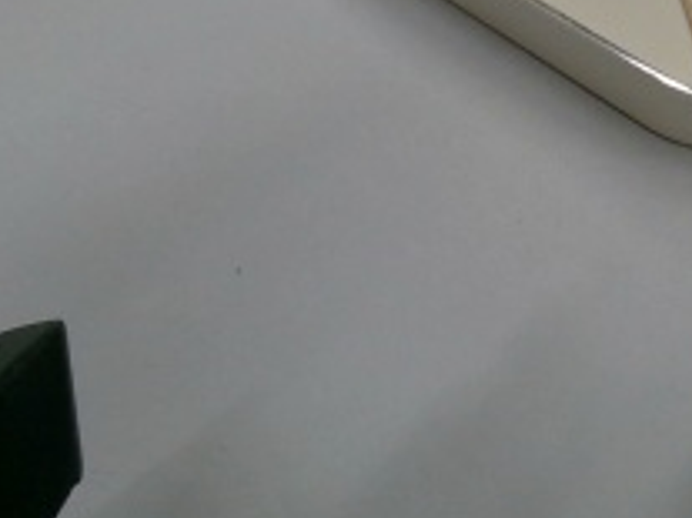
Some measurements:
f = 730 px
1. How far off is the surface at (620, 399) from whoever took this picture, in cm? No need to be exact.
approx. 13 centimetres
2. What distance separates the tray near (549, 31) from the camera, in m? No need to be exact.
approx. 0.17 metres
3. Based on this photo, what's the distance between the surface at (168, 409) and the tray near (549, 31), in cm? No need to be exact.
approx. 12 centimetres
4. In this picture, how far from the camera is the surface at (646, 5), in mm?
approx. 192 millimetres
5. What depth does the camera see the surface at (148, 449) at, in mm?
approx. 122 millimetres
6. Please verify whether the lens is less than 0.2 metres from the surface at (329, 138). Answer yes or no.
yes
